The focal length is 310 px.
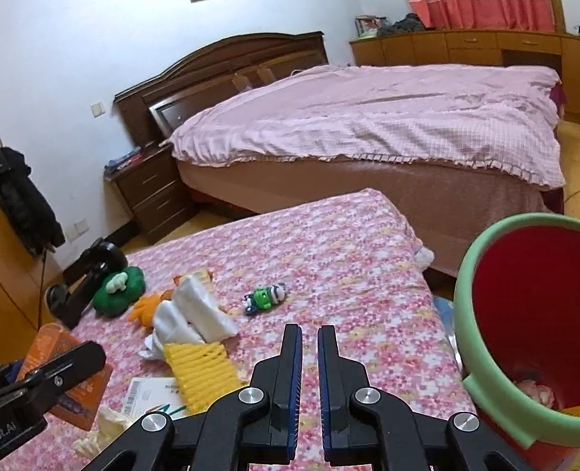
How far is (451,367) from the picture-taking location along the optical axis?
0.644 feet

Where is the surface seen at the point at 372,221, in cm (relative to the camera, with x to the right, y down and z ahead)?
(10.1, -1.7, 38.0)

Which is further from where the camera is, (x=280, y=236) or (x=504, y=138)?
(x=504, y=138)

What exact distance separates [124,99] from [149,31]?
0.566m

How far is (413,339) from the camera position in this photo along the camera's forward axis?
0.224m

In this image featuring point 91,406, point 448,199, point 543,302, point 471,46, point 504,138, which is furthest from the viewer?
point 471,46

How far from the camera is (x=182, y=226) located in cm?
197.0

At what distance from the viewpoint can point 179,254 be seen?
0.472 meters

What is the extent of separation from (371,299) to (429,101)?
104.0cm

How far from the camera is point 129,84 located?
6.005 ft

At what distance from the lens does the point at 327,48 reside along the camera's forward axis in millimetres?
2901

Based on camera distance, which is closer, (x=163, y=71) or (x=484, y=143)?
(x=484, y=143)

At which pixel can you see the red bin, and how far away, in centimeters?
[574, 311], 26.0 centimeters

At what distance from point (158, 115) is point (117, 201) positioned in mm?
653

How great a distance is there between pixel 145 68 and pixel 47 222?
1.274 meters

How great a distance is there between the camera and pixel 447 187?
697 millimetres

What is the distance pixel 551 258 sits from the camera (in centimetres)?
26.2

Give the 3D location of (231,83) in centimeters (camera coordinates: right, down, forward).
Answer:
(-47.2, -119.0, 224.6)
